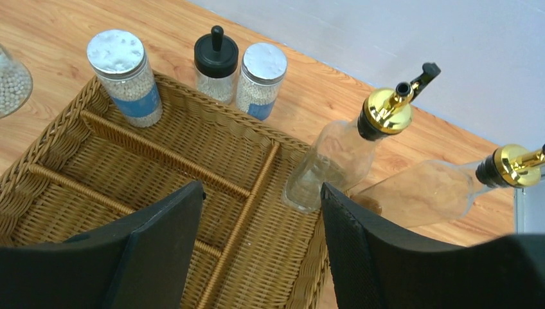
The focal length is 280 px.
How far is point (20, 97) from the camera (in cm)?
22.2
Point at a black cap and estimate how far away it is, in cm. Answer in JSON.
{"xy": [216, 48], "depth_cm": 37.4}
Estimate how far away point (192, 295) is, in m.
0.36
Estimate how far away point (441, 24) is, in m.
0.41
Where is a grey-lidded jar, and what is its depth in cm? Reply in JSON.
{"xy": [263, 67], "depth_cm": 33.9}
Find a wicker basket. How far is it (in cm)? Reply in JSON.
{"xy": [101, 167], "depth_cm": 39.4}
